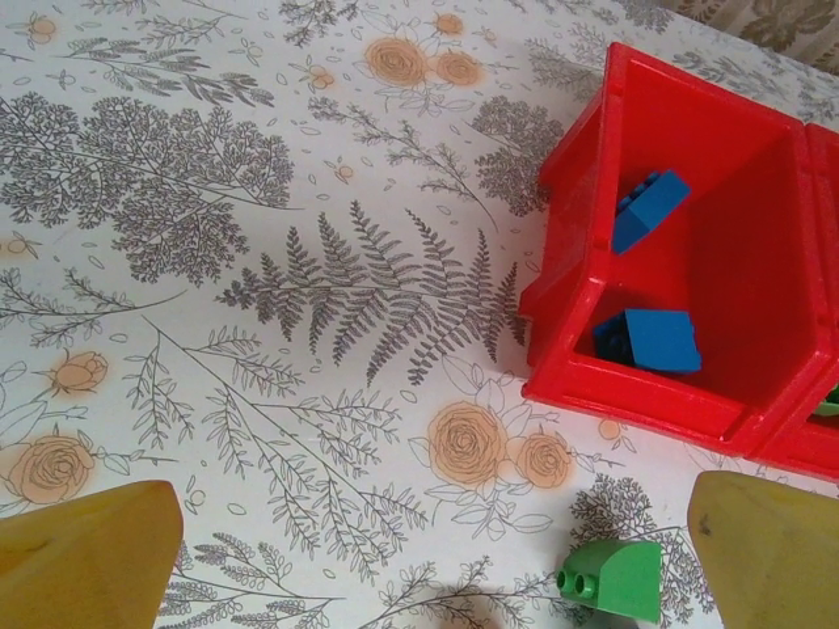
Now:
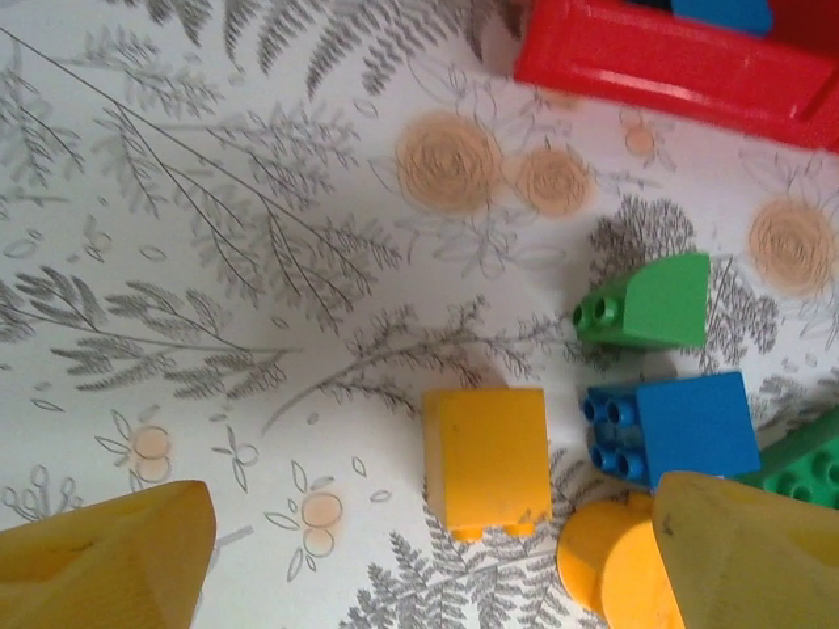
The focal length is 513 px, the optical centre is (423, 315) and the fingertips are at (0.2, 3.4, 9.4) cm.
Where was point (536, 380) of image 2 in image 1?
out of view
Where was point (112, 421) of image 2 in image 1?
out of view
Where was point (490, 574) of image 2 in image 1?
out of view
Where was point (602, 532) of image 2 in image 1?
out of view
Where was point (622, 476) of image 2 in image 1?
out of view
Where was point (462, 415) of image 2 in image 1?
out of view
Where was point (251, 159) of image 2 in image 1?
[319, 433]
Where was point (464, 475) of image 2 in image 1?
out of view
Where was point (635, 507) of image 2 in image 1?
out of view
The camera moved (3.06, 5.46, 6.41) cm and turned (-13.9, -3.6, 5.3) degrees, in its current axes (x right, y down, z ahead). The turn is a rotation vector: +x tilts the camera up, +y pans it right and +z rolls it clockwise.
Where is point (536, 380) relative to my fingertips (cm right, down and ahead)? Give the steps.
In image 1: out of view, so can't triangulate
Depth ≈ 18.4 cm
Right of the camera = (x - centre x) · depth / focal length = (536 - 423) · 18.4 / 513 = 4.1 cm
Down from the camera = (y - centre y) · depth / focal length = (380 - 315) · 18.4 / 513 = 2.3 cm
From the fingertips = (right, down, depth) - fingertips = (4.1, 2.3, 18.4) - (0.2, 3.4, 9.4) = (3.9, -1.1, 9.0) cm
Between the fingers? no
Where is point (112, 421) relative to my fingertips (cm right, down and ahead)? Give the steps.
In image 1: out of view, so can't triangulate
Depth ≈ 16.0 cm
Right of the camera ≈ -9.9 cm
Down from the camera ≈ 3.4 cm
From the fingertips = (right, down, depth) - fingertips = (-9.9, 3.4, 16.0) - (0.2, 3.4, 9.4) = (-10.1, 0.0, 6.6) cm
Between the fingers? no
